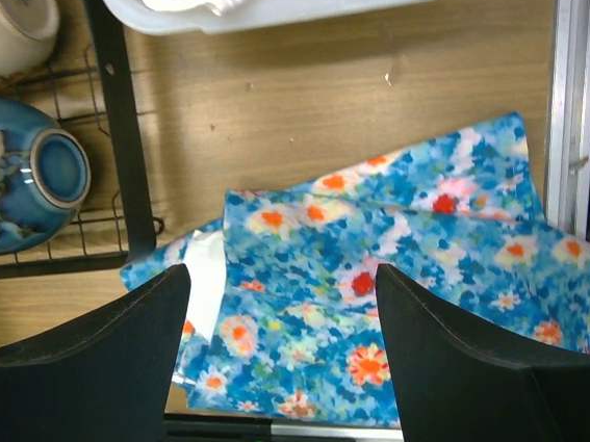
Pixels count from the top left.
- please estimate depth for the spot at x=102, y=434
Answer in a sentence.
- The distance between the lens and the spot at x=102, y=434 is 8.3 centimeters.
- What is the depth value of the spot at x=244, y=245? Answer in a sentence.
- Relative to the camera, the spot at x=244, y=245 sits at a depth of 34.2 centimeters.
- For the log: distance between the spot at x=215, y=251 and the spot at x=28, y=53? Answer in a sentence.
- The 3D distance between the spot at x=215, y=251 and the spot at x=28, y=53 comes to 20.6 centimeters.
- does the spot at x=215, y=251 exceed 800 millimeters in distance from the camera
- no
